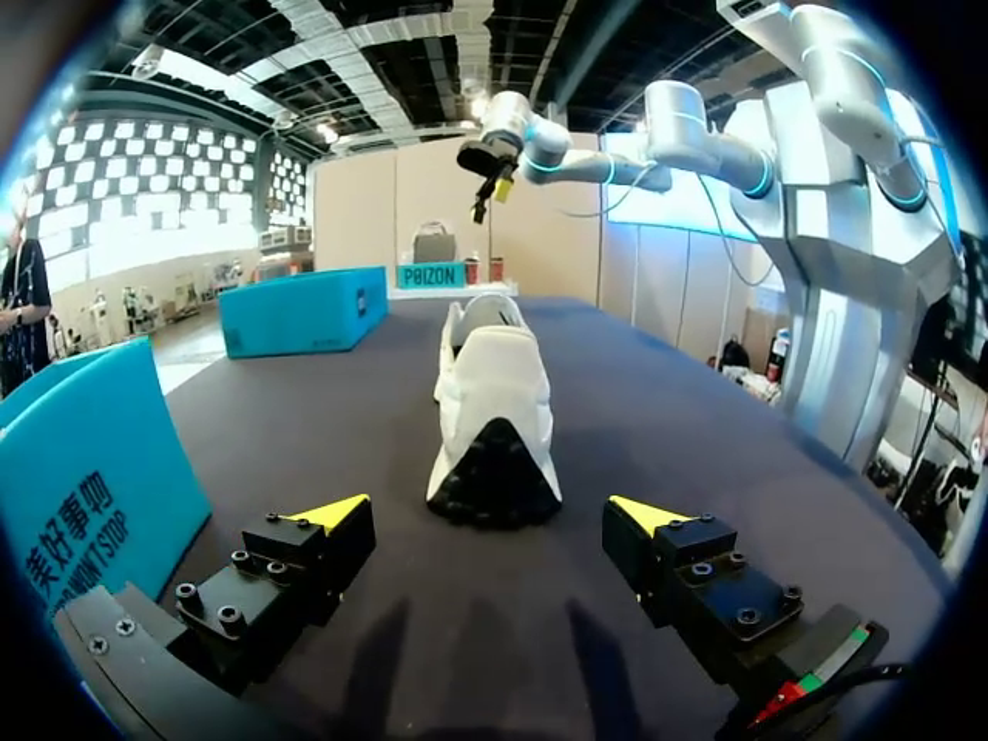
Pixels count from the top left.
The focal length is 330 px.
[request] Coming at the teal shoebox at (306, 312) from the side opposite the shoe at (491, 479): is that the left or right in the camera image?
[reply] Left
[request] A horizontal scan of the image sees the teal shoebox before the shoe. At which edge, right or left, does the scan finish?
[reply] Right
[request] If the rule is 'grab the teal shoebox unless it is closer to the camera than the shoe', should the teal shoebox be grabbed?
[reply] Yes
